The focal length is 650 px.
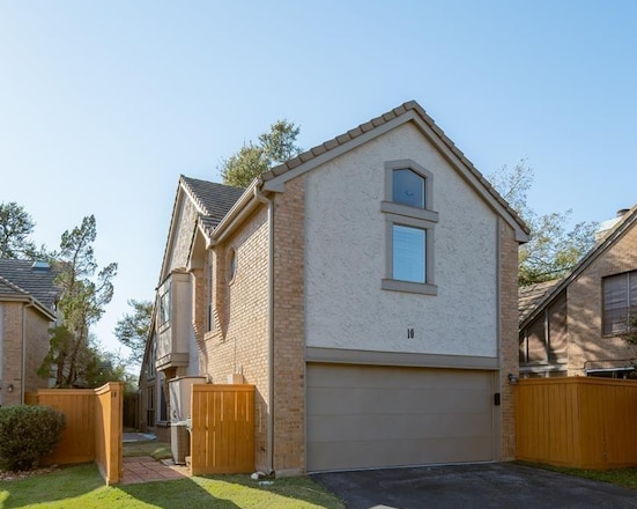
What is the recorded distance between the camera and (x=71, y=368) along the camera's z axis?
75.1 feet

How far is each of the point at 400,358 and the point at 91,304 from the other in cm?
1412

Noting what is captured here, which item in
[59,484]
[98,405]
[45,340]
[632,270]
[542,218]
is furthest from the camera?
[542,218]

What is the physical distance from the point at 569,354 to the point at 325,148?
39.2ft

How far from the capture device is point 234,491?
10.8m

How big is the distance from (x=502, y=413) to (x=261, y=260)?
6664 millimetres

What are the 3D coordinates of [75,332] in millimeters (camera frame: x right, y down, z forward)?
(-8516, 2738, 23008)

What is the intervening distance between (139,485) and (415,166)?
873 cm

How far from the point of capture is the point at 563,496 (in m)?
10.9

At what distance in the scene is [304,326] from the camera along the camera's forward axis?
1273cm

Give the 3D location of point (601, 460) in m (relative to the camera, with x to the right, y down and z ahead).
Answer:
(6.01, 4.37, 13.75)

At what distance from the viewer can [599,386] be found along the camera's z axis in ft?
46.0

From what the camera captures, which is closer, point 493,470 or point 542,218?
point 493,470

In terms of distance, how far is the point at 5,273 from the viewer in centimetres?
2479

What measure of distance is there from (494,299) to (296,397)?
18.6 ft

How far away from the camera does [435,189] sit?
15.1 metres

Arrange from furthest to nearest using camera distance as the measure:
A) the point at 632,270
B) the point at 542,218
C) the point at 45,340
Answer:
the point at 542,218, the point at 45,340, the point at 632,270

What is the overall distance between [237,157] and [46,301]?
1743 cm

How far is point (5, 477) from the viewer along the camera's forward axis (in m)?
13.0

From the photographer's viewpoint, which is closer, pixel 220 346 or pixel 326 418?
pixel 326 418

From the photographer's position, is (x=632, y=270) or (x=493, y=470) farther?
(x=632, y=270)

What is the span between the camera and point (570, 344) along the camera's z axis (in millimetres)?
20735

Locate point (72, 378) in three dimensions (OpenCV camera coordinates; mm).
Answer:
(-8685, 4384, 23106)
